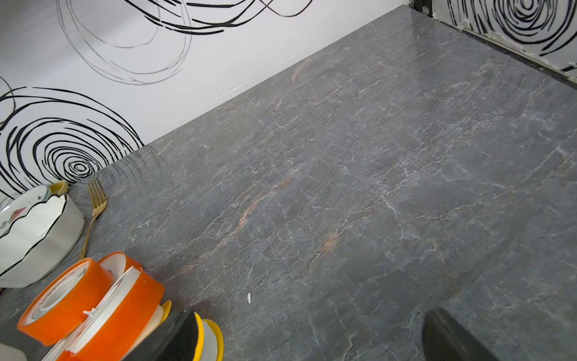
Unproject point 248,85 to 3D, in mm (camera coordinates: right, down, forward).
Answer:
(-78, -179, 539)

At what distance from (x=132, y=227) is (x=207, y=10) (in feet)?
1.149

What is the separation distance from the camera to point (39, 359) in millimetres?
322

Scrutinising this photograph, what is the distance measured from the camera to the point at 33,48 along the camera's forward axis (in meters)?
0.475

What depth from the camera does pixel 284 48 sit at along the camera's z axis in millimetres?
508

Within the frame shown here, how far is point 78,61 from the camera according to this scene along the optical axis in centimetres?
49.4

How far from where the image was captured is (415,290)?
0.188 m

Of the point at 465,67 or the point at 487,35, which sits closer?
the point at 465,67

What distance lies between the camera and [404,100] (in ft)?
1.016

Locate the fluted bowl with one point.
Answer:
(37,233)

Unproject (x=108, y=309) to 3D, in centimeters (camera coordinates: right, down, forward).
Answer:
(-13.8, 9.3, 22.4)

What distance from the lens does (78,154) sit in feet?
1.960

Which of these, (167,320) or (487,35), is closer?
(167,320)

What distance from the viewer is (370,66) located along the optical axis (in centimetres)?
38.3

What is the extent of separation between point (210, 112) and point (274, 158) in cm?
24.6

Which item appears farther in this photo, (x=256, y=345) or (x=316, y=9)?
(x=316, y=9)

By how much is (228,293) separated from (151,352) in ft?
0.630

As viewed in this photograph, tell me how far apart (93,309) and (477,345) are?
29.5 cm
